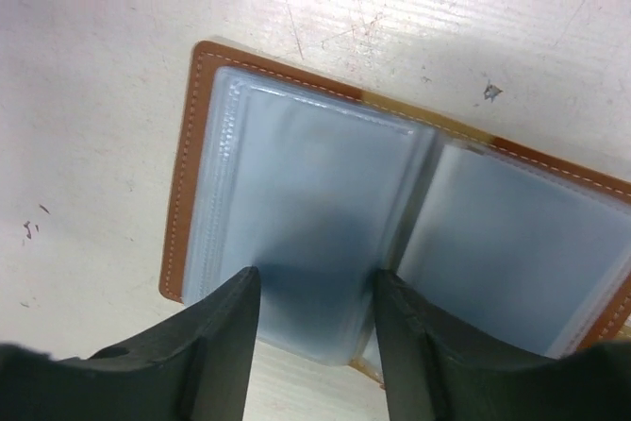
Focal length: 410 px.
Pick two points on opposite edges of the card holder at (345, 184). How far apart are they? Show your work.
Real size: about 17.1 cm
Edges: (175, 171), (625, 318)
Apparent size = sqrt((625 - 175)^2 + (318 - 171)^2) = 473 px
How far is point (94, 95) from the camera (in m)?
0.15
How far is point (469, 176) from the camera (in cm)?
12.4
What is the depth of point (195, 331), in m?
0.09
